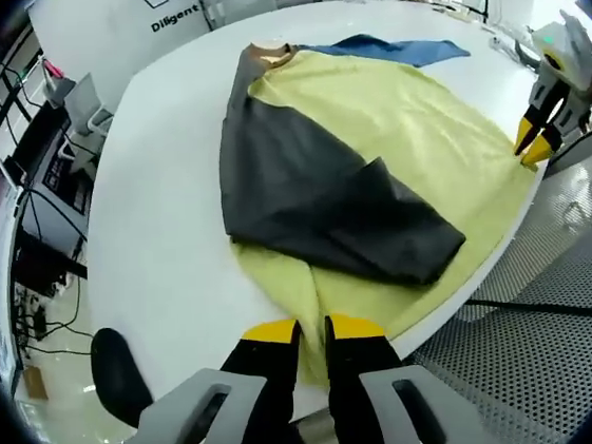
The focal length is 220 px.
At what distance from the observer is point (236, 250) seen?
0.552ft

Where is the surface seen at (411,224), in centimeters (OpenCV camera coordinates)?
(7.9, 0.2, 14.0)

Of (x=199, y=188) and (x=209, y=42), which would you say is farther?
(x=209, y=42)

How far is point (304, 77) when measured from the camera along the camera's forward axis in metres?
0.267

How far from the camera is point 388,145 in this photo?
0.190m

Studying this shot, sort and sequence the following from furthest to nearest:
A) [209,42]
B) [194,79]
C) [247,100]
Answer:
1. [209,42]
2. [194,79]
3. [247,100]

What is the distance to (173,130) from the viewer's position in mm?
273

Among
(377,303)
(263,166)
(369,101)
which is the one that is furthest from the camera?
(369,101)

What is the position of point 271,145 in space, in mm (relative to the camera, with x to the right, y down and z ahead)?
(-23, -71, 199)

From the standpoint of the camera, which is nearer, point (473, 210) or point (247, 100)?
point (473, 210)

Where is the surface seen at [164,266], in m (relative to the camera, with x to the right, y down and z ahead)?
(-0.120, 0.040, 0.175)

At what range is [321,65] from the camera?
27.8cm

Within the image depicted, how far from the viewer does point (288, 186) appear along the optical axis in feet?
0.566

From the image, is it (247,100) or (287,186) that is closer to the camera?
(287,186)

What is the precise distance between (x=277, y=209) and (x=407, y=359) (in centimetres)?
14.3

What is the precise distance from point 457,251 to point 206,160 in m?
0.252

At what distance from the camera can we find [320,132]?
0.202 m

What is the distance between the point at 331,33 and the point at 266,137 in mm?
413

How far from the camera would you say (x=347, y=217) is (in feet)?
0.484

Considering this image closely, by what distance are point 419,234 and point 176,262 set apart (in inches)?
7.66

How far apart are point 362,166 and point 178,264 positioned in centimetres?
17.8

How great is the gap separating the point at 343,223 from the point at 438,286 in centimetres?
8.4

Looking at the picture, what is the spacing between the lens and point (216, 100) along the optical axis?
286 mm
